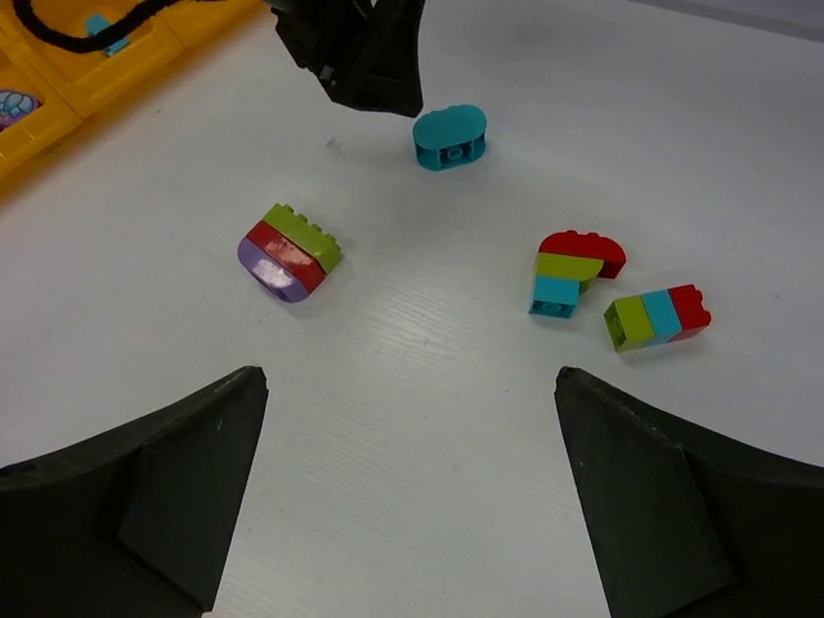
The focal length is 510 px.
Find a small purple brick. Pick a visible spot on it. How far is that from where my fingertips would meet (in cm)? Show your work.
Where the fingertips would meet: pixel (407, 378), depth ≈ 14.9 cm
Small purple brick: pixel (264, 269), depth ≈ 39.5 cm
Ahead = object depth − fingertip depth = 39.5 − 14.9 = 24.6 cm
Right of the fingertips ≈ -11.1 cm
Down from the fingertips ≈ -5.0 cm
Total distance = √(ahead² + right² + down²) = √(24.6² + (-11.1)² + (-5.0)²) = 27.4 cm
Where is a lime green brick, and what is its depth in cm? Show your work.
Location: (307, 234)
Edges: (273, 207), (338, 262)
Size in the image = √((338 − 273)² + (262 − 207)²) = 85 px
Physical size ≈ 6.9 cm
Depth = focal length × physical size / size in the image = 510 × 6.9 / 85 = 41.4 cm
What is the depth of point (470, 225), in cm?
42.3
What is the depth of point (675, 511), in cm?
8.1
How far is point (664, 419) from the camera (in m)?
0.100
